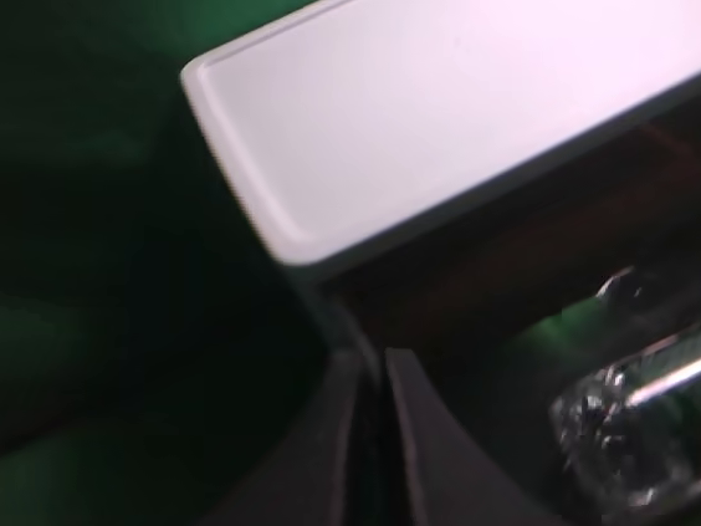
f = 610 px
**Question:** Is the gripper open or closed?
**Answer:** The gripper looks closed or nearly closed, with its tips close together.

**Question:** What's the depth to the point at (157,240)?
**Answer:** 53.2 cm or so.

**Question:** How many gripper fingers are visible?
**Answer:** Two gripper fingers are visible.

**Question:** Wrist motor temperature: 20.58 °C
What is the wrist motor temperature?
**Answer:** The wrist motor temperature is 20.58 °C.

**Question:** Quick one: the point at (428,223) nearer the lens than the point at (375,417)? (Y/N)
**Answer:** N

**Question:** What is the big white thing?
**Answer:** It is a flat, rectangular object with rounded corners and a raised rim, like a tray or box lid.

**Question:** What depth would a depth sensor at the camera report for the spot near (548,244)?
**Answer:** It's roughly 37.0 cm from the lens.

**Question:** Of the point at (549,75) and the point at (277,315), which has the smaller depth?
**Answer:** The point at (549,75) is the nearer one.

